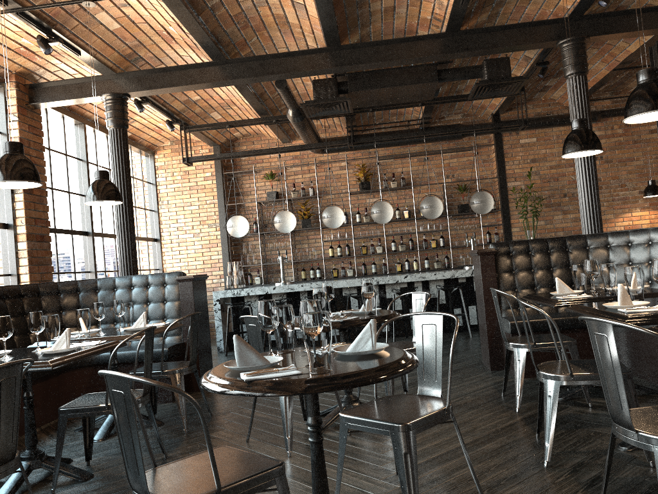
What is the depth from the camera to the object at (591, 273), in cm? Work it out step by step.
Opposite edges: (591, 259), (591, 291)
Real span parallel to the image plane ≈ 24.0 cm
Span in the image = 291 - 259 = 32 px
Focal length ≈ 570 px
Distance from the camera = focal length · real span / span in the image = 570 · 24.0 / 32 = 427.5 cm
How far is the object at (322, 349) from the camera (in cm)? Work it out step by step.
Opposite edges: (295, 348), (348, 345)
Real span parallel to the image plane ≈ 23.7 cm
Span in the image = √((348 - 295)² + (348 - 345)²) = 53 px
Distance from the camera = focal length · real span / span in the image = 570 · 23.7 / 53 = 254.9 cm
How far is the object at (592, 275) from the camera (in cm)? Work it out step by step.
Opposite edges: (594, 259), (594, 296)
Real span parallel to the image plane ≈ 25.4 cm
Span in the image = 296 - 259 = 37 px
Distance from the camera = focal length · real span / span in the image = 570 · 25.4 / 37 = 391.3 cm
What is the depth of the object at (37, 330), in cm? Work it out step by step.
Opposite edges: (37, 311), (37, 352)
Real span parallel to the image plane ≈ 25.5 cm
Span in the image = 352 - 311 = 41 px
Distance from the camera = focal length · real span / span in the image = 570 · 25.5 / 41 = 354.5 cm
